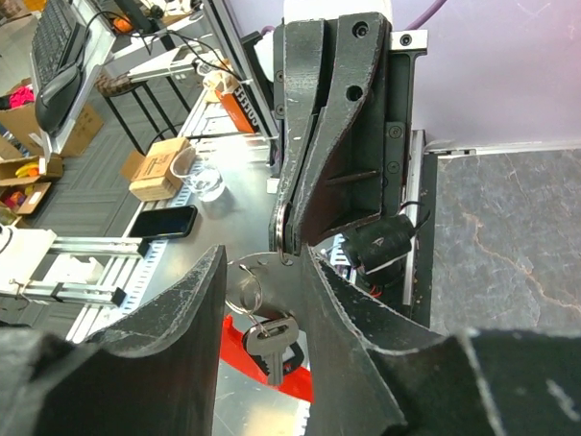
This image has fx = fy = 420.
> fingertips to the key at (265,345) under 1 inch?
Nope.
